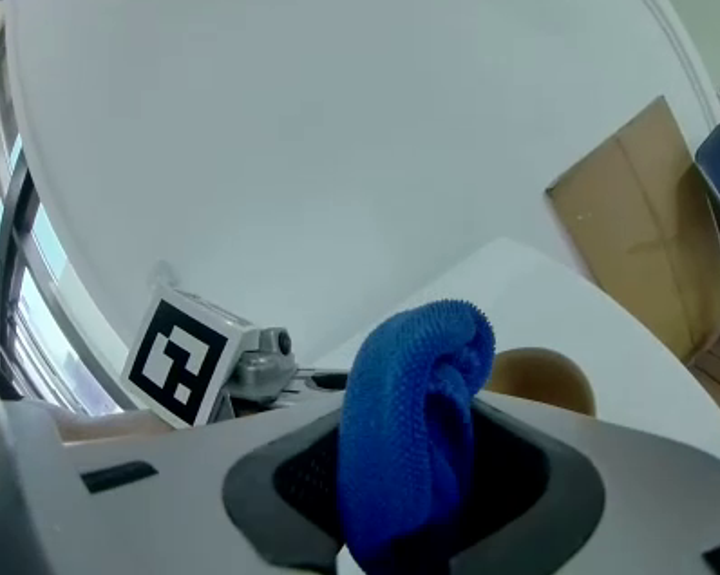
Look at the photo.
The distance between the lens and the spot at (583,263) is 63.4 centimetres.
The distance between the lens and the spot at (407,107) is 59.4 centimetres.
The distance between the lens and the spot at (303,84) is 60.4 centimetres.
The distance between the lens and the spot at (257,319) is 84.1 centimetres.
The distance between the lens and the spot at (521,18) is 45.4 centimetres.
